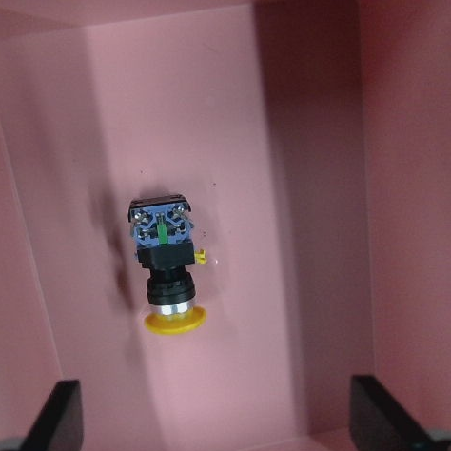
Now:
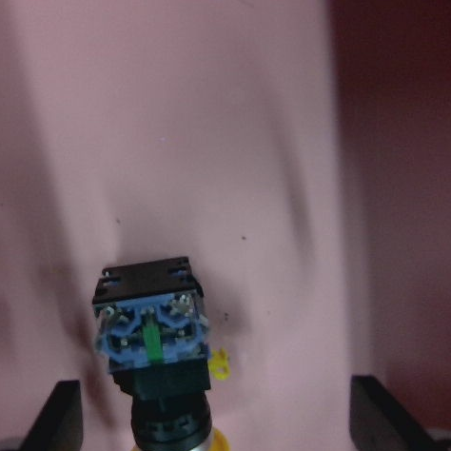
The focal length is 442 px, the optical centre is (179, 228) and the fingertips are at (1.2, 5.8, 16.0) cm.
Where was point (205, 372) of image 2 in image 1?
[192, 251]
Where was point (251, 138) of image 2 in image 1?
[219, 125]
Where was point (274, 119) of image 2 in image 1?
[231, 114]
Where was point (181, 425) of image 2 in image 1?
[177, 286]
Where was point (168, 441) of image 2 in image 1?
[170, 294]
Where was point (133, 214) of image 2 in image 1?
[150, 168]
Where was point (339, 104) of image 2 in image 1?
[267, 105]
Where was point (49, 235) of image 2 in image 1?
[101, 179]
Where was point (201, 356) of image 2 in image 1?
[189, 241]
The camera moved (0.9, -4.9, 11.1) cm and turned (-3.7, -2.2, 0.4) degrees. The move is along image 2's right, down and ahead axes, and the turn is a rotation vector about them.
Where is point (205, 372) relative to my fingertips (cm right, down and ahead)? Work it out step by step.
Same point in image 1: (192, 251)
Lens distortion: small
Without the rotation = (192, 251) rotated by (3.7, 2.2, -0.4) degrees = (209, 222)
Shift in y = 222 - 372 = -150 px
Pixels from centre = 222 - 228 = -6 px
Depth = (focal length · move down - pixels from centre · move ahead) / shift = (442 · (-4.9) - (-6) · 11.1) / (-150) = (-2165.8 - (-66.6)) / (-150) = -2099.2 / (-150) = 14.0 cm
Right of the camera = (x - centre x) · depth / focal length = (205 - 179) · 14.0 / 442 = 0.8 cm
Down from the camera = (y - centre y) · depth / focal length = (372 - 228) · 14.0 / 442 = 4.6 cm
From the fingertips = (right, down, depth) - fingertips = (0.8, 4.6, 14.0) - (1.2, 5.8, 16.0) = (-0.4, -1.2, -2.0) cm
Between the fingers? maybe
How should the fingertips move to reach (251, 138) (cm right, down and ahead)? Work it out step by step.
Same point in image 1: (219, 125)
Lens distortion: small
Without the rotation = (219, 125) rotated by (3.7, 2.2, -0.4) degrees = (236, 94)
Shift in y = 94 - 138 = -44 px
Pixels from centre = 94 - 228 = -134 px
Depth = (focal length · move down - pixels from centre · move ahead) / shift = (442 · (-4.9) - (-134) · 11.1) / (-44) = (-2165.8 - (-1487.4)) / (-44) = -678.4 / (-44) = 15.4 cm
Right of the camera = (x - centre x) · depth / focal length = (251 - 179) · 15.4 / 442 = 2.5 cm
Down from the camera = (y - centre y) · depth / focal length = (138 - 228) · 15.4 / 442 = -3.1 cm
From the fingertips = (right, down, depth) - fingertips = (2.5, -3.1, 15.4) - (1.2, 5.8, 16.0) = (1.3, -8.9, -0.6) cm
Between the fingers? no
